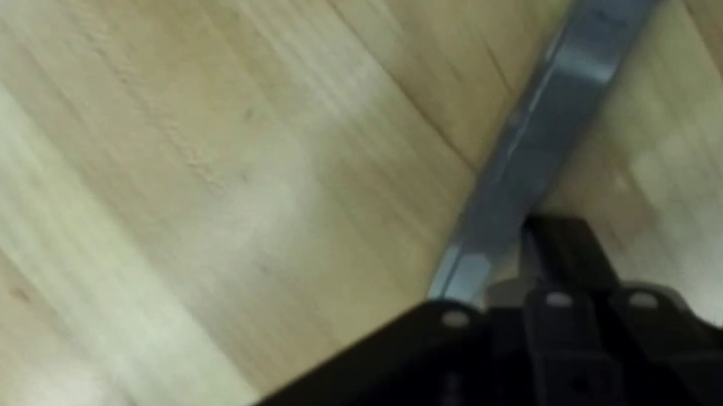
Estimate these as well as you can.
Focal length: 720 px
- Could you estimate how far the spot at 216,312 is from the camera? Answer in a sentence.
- In camera coordinates, the spot at 216,312 has a depth of 0.179 metres.
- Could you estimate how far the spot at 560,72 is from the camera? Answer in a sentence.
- In camera coordinates, the spot at 560,72 has a depth of 0.149 metres.
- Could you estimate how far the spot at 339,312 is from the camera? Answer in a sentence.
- In camera coordinates, the spot at 339,312 has a depth of 0.176 metres.
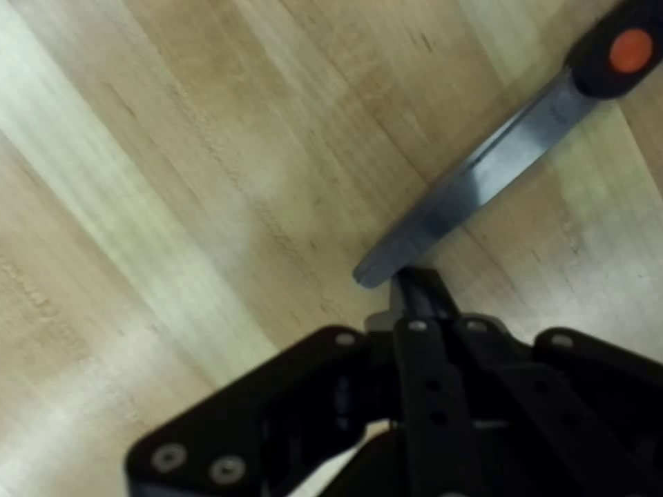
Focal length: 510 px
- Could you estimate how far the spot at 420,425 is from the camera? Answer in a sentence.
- In camera coordinates, the spot at 420,425 has a depth of 0.084 metres.
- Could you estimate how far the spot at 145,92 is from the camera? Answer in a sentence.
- In camera coordinates, the spot at 145,92 has a depth of 0.150 metres.
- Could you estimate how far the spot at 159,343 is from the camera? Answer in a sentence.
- In camera coordinates, the spot at 159,343 has a depth of 0.175 metres.
